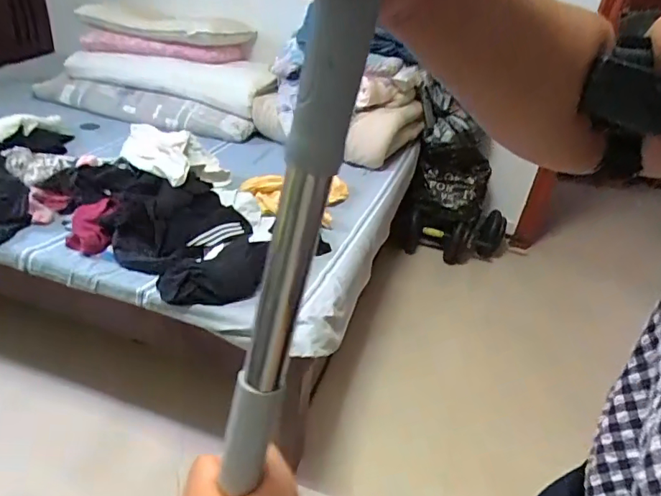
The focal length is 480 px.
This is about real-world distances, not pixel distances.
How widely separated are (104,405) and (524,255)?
1.794 metres

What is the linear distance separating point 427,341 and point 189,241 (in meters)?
1.312

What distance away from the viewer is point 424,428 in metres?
2.150

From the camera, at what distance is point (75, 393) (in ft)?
4.372

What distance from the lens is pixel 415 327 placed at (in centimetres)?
211.0

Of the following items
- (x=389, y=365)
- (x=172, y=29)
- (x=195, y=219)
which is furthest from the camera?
(x=389, y=365)

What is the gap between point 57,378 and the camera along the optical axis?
4.419 ft

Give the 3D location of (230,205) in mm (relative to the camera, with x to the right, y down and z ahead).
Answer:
(-267, -114, 1287)

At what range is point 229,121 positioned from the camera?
173.1 centimetres

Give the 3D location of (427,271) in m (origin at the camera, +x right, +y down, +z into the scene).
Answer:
(0.416, 0.100, 2.075)

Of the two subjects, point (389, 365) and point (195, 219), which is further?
point (389, 365)

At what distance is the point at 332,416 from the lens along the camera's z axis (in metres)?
1.886

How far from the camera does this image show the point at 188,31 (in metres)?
1.726

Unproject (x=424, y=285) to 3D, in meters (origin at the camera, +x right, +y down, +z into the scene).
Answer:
(0.399, 0.161, 2.069)

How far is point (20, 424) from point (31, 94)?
1.387 metres

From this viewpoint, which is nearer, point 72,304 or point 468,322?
point 72,304

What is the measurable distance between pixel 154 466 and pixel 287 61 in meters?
1.281

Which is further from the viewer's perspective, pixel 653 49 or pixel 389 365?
pixel 389 365

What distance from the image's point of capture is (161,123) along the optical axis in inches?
69.74

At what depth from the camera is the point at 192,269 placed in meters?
1.066

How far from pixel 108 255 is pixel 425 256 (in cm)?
134.6

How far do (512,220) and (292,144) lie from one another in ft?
6.836

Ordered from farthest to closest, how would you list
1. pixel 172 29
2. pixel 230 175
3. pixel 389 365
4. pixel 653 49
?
pixel 389 365 → pixel 172 29 → pixel 230 175 → pixel 653 49
